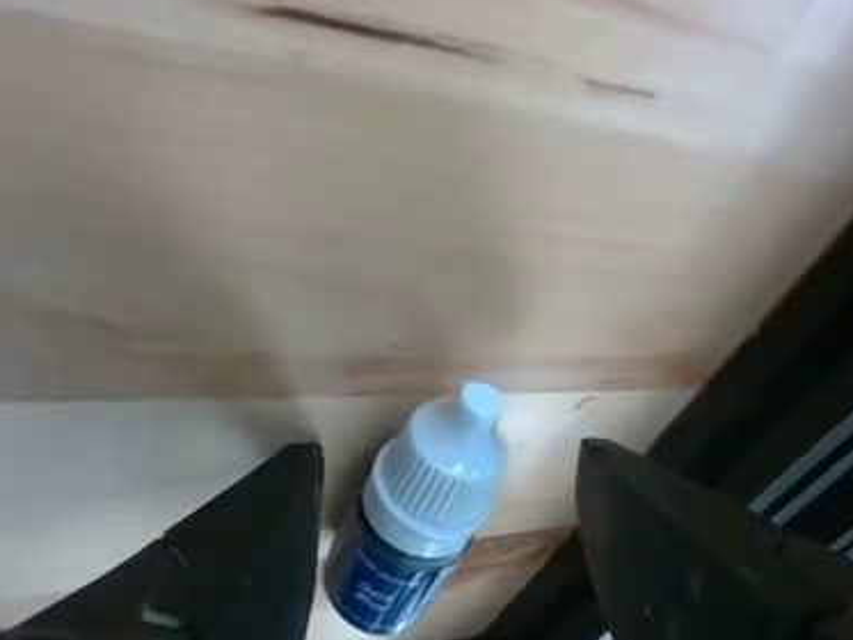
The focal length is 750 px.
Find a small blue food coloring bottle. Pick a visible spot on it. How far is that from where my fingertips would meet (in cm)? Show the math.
Where the fingertips would meet: pixel (466, 480), depth: about 10.9 cm
Small blue food coloring bottle: pixel (408, 533), depth: about 10.7 cm
Forward = object depth - fingertip depth = 10.7 - 10.9 = -0.2 cm
Right of the fingertips: about -0.9 cm
Down from the fingertips: about 0.7 cm
Total distance = sqrt(forward^2 + right^2 + down^2) = sqrt((-0.2)^2 + (-0.9)^2 + 0.7^2) = 1.2 cm
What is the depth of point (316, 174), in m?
0.078
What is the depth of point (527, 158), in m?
0.086
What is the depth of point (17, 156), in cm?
6.5
